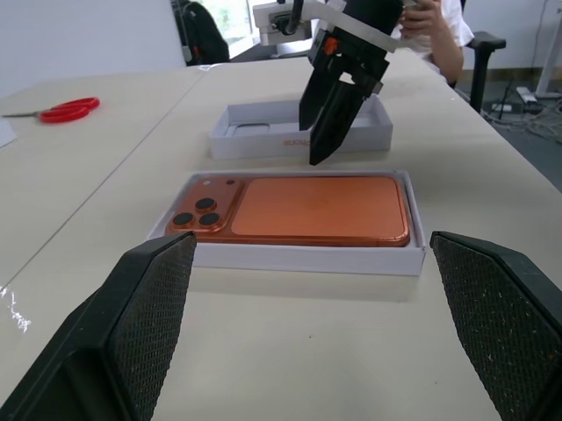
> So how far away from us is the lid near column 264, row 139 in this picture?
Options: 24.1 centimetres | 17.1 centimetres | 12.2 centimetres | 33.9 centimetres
33.9 centimetres
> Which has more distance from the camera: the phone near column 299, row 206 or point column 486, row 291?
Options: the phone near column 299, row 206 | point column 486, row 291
the phone near column 299, row 206
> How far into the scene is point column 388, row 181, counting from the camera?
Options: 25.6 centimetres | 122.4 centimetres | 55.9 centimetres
25.6 centimetres
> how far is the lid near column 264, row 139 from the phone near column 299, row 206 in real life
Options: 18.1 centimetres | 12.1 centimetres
12.1 centimetres
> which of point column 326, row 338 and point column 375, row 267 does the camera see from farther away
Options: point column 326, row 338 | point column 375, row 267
point column 375, row 267
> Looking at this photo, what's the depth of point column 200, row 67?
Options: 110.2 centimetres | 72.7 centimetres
72.7 centimetres
